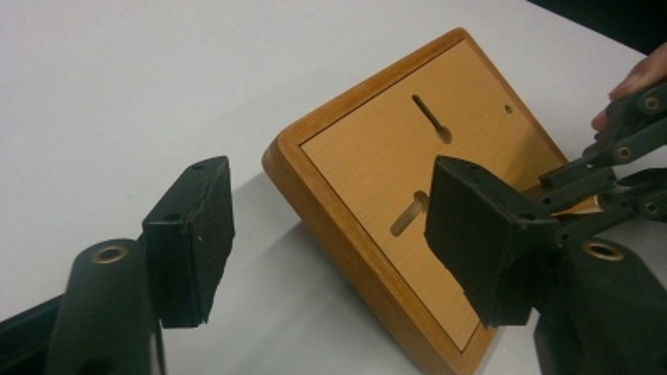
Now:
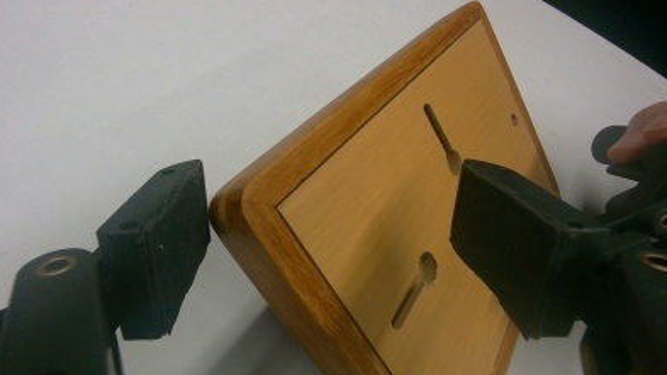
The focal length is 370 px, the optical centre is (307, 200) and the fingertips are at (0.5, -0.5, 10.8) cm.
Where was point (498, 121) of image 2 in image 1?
[490, 109]
